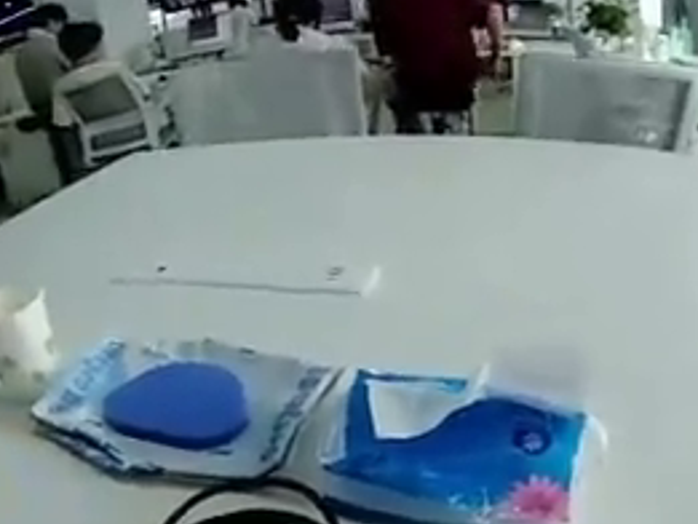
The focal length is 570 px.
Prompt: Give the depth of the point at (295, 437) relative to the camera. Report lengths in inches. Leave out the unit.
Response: 12.7

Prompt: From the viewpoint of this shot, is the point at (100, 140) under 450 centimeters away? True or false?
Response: True.

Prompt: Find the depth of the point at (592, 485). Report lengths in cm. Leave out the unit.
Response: 28.6

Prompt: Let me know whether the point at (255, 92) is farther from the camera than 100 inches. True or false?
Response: False.

